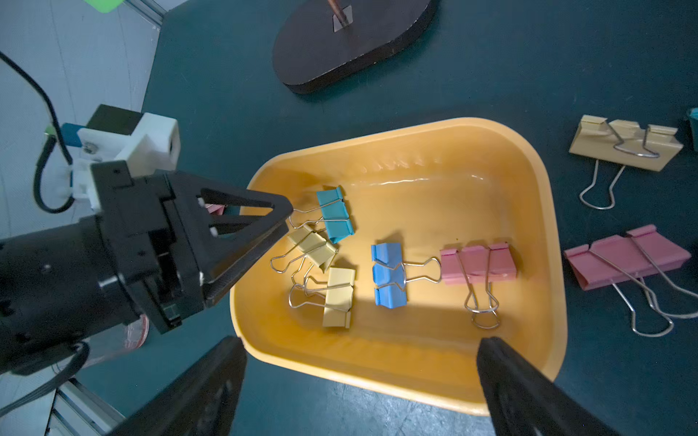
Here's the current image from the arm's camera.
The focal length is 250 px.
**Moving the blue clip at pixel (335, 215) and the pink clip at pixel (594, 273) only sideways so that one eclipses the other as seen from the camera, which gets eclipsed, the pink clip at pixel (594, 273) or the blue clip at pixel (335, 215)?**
the blue clip

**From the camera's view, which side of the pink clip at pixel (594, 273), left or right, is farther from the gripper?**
right

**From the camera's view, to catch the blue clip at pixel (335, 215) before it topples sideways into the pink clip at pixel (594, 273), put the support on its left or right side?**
right

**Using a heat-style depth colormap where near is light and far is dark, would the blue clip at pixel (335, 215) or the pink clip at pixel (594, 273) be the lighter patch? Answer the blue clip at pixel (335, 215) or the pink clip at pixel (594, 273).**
the pink clip

